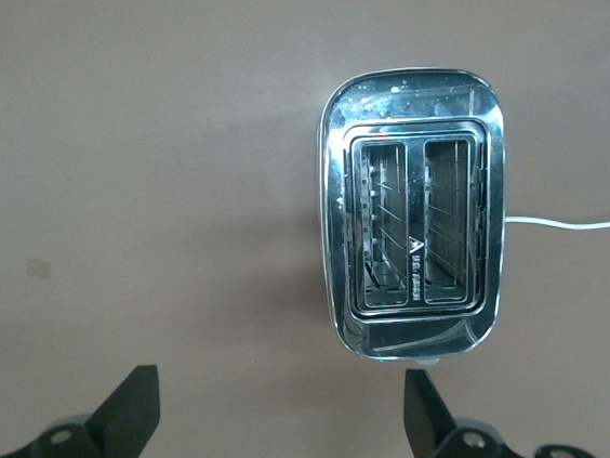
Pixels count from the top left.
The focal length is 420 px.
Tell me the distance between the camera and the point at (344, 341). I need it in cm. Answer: approx. 37.1 cm
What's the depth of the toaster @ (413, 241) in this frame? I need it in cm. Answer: approx. 35.7 cm
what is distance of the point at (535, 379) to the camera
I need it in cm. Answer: approx. 57.2 cm
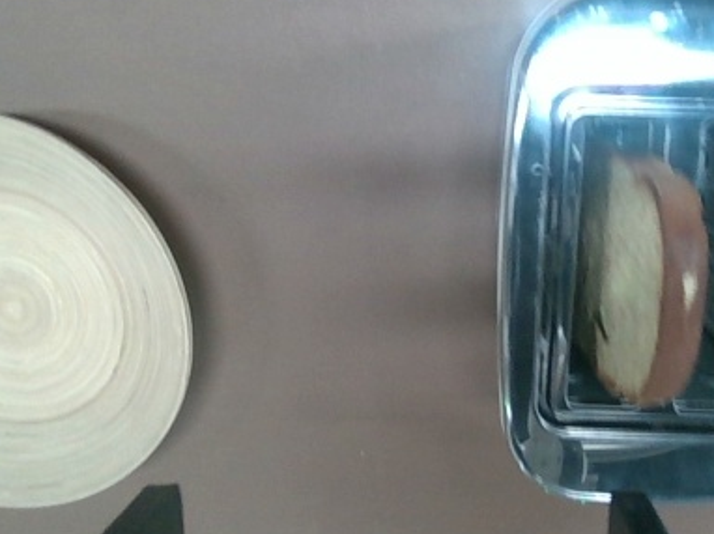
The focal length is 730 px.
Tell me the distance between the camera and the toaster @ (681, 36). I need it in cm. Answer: approx. 28.8 cm
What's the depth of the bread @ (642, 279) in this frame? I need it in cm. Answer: approx. 28.7 cm
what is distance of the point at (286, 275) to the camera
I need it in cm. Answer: approx. 54.7 cm
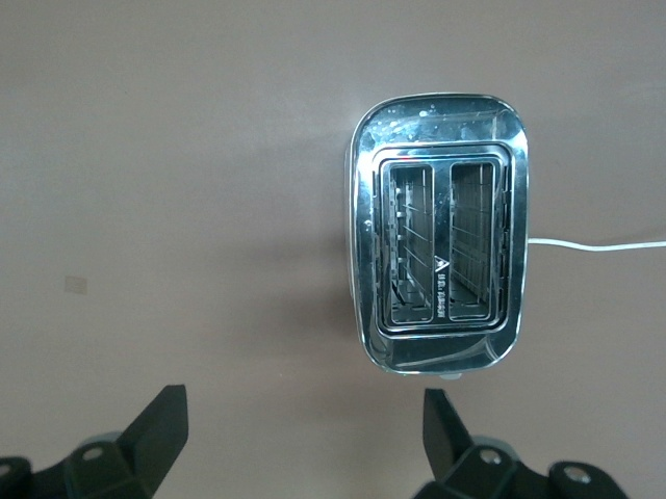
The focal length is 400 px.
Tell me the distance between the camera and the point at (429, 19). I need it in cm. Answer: approx. 48.8 cm
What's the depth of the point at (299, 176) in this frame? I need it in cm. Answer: approx. 51.8 cm
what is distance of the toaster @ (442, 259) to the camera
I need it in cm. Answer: approx. 35.6 cm
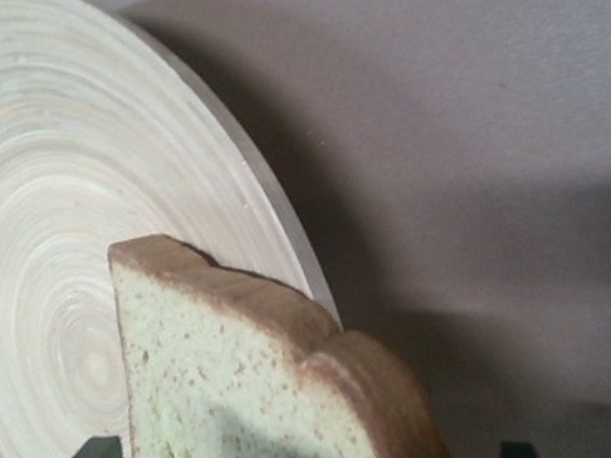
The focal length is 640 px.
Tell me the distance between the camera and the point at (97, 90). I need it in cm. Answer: approx. 23.0 cm
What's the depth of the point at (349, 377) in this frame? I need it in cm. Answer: approx. 14.1 cm
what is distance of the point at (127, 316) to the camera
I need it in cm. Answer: approx. 22.2 cm
